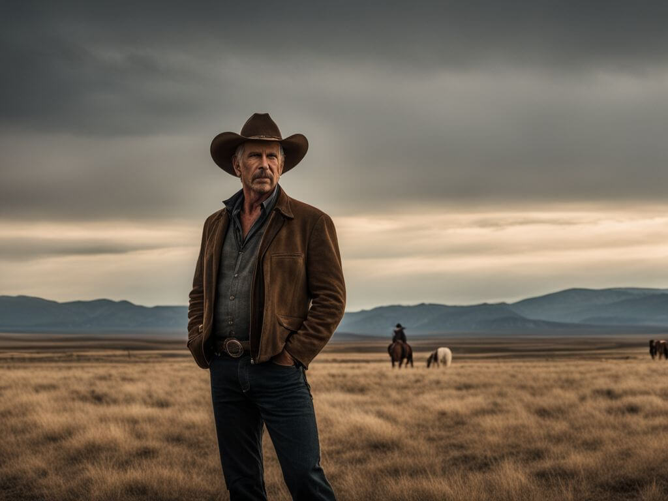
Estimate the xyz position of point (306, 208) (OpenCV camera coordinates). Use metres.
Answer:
(-0.15, -0.22, 3.86)

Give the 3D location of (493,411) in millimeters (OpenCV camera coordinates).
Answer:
(3090, 3128, 14160)

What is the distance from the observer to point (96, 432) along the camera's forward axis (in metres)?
10.8

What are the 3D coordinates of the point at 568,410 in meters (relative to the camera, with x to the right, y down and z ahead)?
(4.47, 3.05, 13.89)

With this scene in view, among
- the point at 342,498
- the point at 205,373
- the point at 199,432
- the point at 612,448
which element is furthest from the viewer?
the point at 205,373

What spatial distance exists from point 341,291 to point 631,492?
17.9ft

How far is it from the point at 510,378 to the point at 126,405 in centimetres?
1272

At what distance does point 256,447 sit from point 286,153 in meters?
1.68

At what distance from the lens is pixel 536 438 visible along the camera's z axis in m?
10.8

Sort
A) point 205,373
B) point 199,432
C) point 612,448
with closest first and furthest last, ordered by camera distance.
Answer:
point 612,448 → point 199,432 → point 205,373

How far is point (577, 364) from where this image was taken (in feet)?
121

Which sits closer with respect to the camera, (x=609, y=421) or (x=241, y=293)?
(x=241, y=293)

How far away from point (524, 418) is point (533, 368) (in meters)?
19.4

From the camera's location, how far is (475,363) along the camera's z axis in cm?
4496

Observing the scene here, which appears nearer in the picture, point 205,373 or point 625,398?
point 625,398

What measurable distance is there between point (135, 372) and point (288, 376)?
25552 mm

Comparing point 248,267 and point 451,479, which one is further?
point 451,479

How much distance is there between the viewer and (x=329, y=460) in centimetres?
965

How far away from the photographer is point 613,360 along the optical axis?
4431cm

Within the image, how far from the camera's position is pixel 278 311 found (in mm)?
3666

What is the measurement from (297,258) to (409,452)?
691 centimetres

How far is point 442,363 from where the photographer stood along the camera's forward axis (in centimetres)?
3798

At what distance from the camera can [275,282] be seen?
369 centimetres
